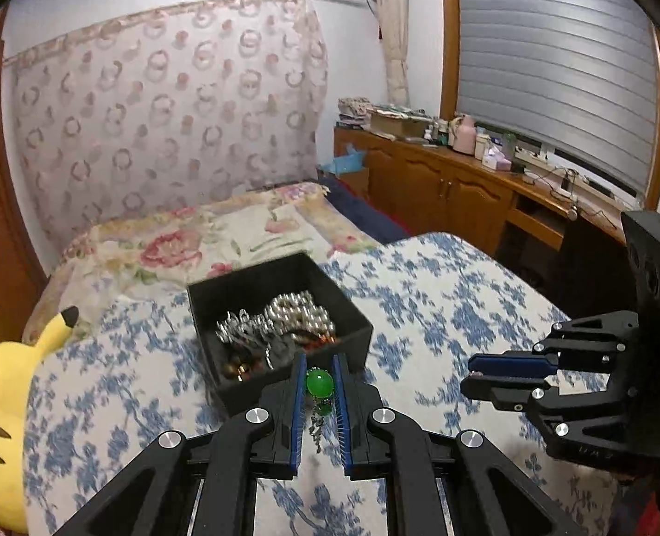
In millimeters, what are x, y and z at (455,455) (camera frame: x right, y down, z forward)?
(36, 51, 61)

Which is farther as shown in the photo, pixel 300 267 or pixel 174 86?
pixel 174 86

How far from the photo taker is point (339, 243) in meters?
0.990

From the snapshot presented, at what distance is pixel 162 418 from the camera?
189mm

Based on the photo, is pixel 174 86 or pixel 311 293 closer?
pixel 311 293

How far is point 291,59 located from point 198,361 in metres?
2.132

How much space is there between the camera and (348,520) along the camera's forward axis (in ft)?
0.448

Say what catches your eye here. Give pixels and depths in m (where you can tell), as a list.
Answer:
- green bead pendant [319,383]: 0.110 m
- black jewelry box [358,333]: 0.211 m
- blue-flowered cover [436,308]: 0.320 m
- pearl strand [298,310]

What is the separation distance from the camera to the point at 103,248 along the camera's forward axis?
35.54 inches

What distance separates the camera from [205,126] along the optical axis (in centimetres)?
164.5

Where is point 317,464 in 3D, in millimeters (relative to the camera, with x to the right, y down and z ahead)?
(-8, 143, 173)

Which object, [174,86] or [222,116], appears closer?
[174,86]

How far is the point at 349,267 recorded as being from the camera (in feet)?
1.250

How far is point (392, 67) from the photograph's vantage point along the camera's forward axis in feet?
5.696

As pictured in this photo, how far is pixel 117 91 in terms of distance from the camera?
1168 millimetres

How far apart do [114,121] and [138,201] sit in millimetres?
611

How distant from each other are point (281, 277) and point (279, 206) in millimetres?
1016

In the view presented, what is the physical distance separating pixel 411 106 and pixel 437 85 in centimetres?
30.0
